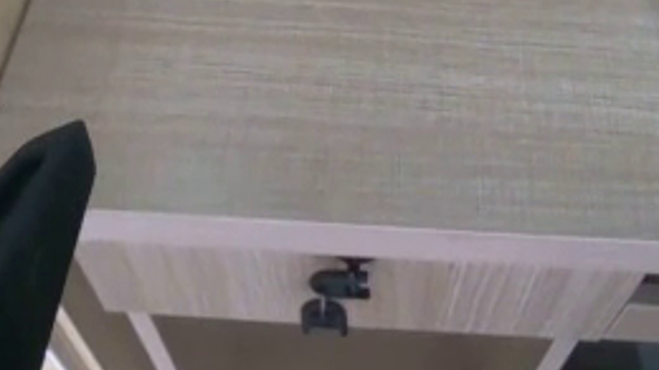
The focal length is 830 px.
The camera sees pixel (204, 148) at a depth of 37.8 cm.
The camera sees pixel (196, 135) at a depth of 38.2 cm.
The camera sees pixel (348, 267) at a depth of 39.9 cm.
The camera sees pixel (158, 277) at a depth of 44.6 cm.
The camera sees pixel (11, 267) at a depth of 9.9 cm.
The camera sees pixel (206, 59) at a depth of 40.6 cm.
